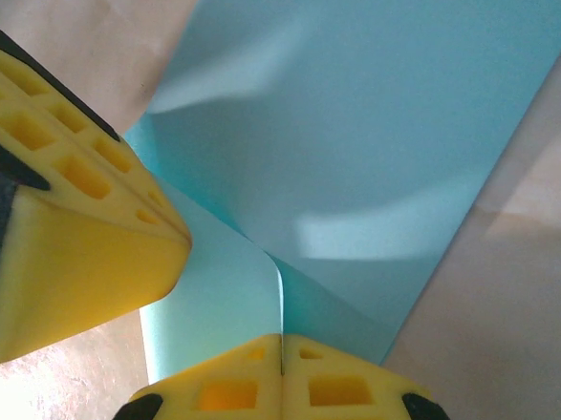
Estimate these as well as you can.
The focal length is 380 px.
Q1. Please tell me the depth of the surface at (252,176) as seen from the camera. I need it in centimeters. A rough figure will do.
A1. about 10 cm

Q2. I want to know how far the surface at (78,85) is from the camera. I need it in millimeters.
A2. about 137 mm

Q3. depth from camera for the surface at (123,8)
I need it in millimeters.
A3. about 131 mm

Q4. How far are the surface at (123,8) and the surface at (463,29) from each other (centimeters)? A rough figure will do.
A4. about 11 cm

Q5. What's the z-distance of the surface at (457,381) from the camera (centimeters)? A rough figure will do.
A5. about 8 cm

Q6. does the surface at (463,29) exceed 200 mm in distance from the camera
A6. nope

